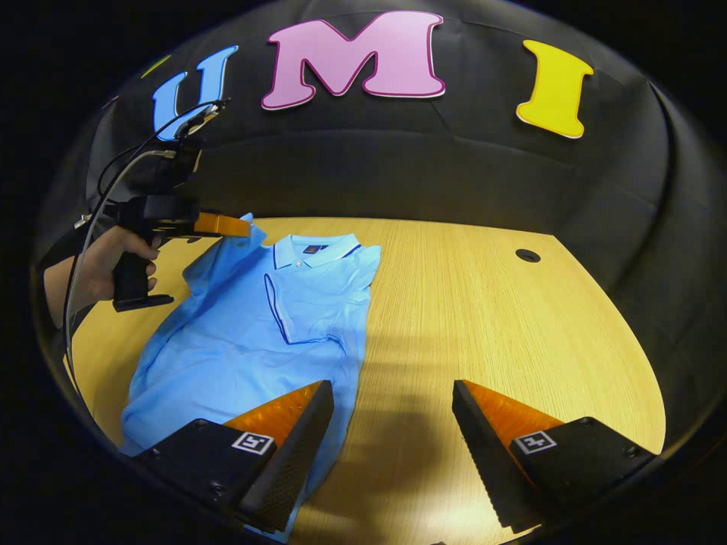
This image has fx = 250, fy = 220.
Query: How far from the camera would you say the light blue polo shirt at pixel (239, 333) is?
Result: Looks like 28.9 cm.
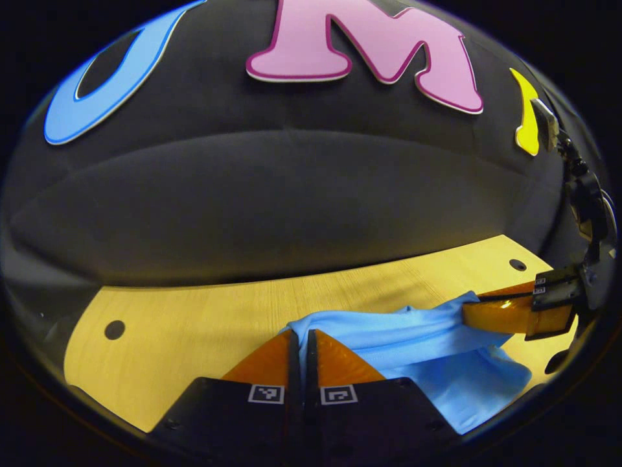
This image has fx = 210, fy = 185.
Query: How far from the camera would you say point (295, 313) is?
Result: Looks like 26.5 cm.
